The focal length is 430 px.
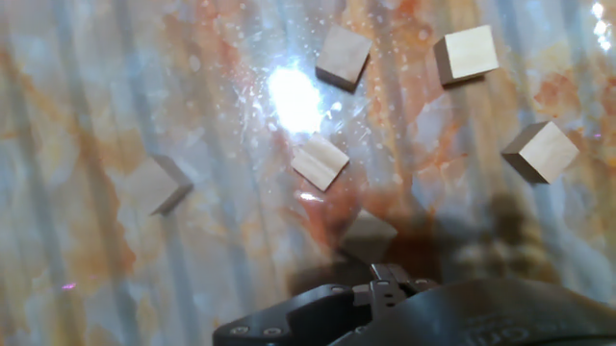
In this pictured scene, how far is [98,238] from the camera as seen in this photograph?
32.5 cm

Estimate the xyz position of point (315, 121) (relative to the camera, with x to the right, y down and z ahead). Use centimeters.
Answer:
(0.1, -3.9, 32.0)

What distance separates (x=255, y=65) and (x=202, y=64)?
0.127 ft

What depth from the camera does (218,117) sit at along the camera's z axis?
320 millimetres

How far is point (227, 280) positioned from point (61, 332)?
0.430 feet

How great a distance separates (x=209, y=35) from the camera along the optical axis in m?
0.318

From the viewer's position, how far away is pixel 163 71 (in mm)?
320

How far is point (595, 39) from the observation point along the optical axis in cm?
31.4

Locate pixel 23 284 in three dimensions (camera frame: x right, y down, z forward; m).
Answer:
(-0.217, 0.082, 0.326)

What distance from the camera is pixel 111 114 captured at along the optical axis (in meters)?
0.322

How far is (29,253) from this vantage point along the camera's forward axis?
325mm

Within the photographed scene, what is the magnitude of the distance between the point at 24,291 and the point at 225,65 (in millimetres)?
226

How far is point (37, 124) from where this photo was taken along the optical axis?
0.322m

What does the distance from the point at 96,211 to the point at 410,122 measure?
241 millimetres

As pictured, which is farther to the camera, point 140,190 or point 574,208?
point 574,208

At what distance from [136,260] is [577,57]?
1.164 feet

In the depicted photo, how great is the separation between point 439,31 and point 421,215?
0.135 meters

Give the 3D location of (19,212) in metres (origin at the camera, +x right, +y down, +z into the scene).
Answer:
(-0.219, 0.028, 0.324)

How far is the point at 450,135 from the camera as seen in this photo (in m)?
0.318

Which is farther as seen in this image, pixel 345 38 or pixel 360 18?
pixel 360 18

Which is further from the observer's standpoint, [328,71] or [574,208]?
[574,208]
